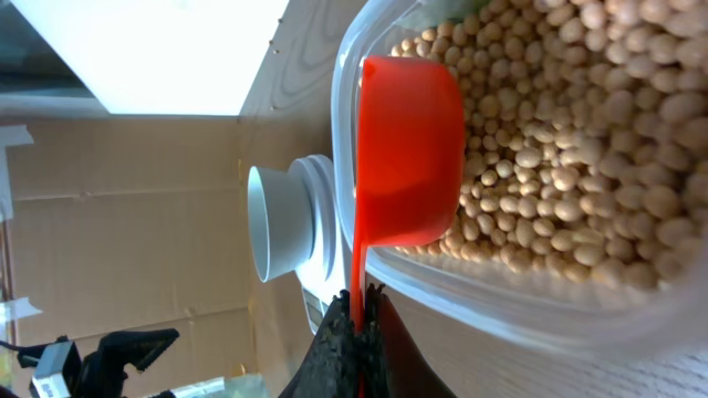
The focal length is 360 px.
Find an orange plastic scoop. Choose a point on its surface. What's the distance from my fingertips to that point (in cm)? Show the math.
Where the fingertips would meet: at (349, 328), depth: about 9.5 cm
Orange plastic scoop: at (412, 117), depth: about 9.5 cm
Ahead = object depth - fingertip depth = 9.5 - 9.5 = 0.0 cm
Right of the fingertips: about 1.7 cm
Down from the fingertips: about -5.6 cm
Distance = sqrt(ahead^2 + right^2 + down^2) = sqrt(0.0^2 + 1.7^2 + (-5.6)^2) = 5.9 cm
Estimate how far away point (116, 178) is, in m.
0.99
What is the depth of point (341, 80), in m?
0.18
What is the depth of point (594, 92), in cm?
9.0
